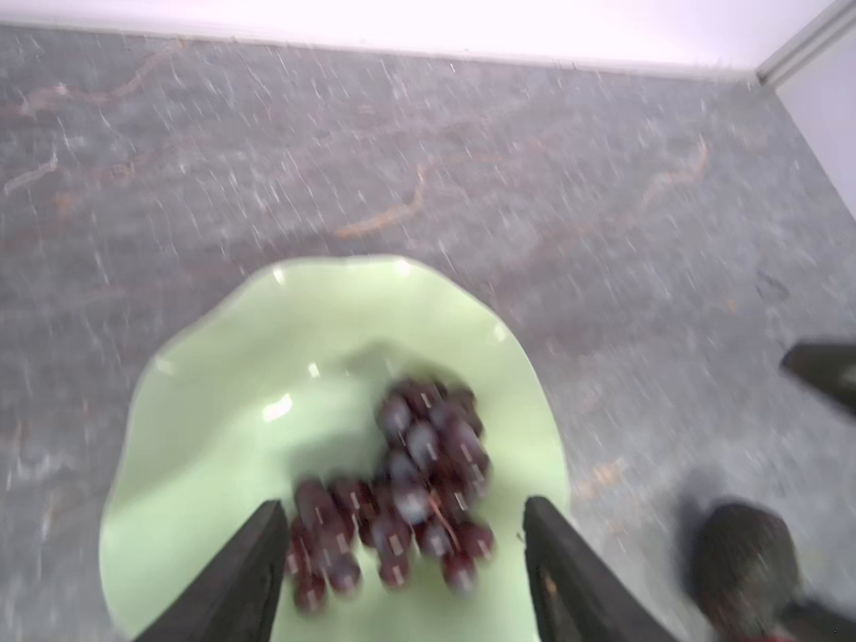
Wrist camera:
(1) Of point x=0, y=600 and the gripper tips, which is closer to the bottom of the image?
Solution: Point x=0, y=600.
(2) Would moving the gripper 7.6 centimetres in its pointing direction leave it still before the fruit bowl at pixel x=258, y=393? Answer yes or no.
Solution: Yes.
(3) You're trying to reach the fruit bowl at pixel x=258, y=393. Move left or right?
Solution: left
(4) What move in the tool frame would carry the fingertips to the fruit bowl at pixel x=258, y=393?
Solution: Left: 8.2 centimetres, then down: 5.0 centimetres, then forward: 11.6 centimetres.
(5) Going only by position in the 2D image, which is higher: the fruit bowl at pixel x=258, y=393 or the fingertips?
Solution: The fruit bowl at pixel x=258, y=393.
